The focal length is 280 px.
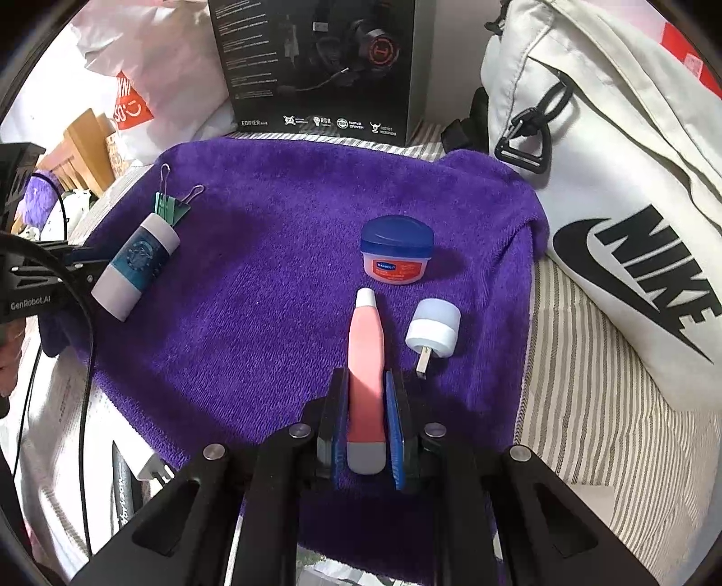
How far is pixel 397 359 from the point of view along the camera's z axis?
13.3 centimetres

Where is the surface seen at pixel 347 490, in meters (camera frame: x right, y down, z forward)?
(-0.009, 0.081, 0.102)

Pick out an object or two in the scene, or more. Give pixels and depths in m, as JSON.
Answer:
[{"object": "pink tube", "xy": [366, 360], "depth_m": 0.121}, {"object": "white USB light", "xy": [434, 330], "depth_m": 0.117}]

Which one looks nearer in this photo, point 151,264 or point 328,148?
point 151,264

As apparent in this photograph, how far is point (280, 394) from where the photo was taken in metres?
0.126

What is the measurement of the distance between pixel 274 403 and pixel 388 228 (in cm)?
10.2

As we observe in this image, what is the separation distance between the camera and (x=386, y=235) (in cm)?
13.0

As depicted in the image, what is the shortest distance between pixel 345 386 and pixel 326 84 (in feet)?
0.843

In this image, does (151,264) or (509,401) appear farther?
(151,264)

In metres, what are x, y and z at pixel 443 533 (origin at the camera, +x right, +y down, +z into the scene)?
(0.017, 0.050, 0.044)

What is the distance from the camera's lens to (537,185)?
132 millimetres

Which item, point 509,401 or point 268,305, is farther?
point 268,305

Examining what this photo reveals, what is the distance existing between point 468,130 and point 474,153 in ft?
0.307

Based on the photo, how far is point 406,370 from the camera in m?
0.130

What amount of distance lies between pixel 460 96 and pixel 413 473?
13.69 inches

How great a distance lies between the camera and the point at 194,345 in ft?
0.451

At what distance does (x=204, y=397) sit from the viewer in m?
0.123

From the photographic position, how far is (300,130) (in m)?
0.253
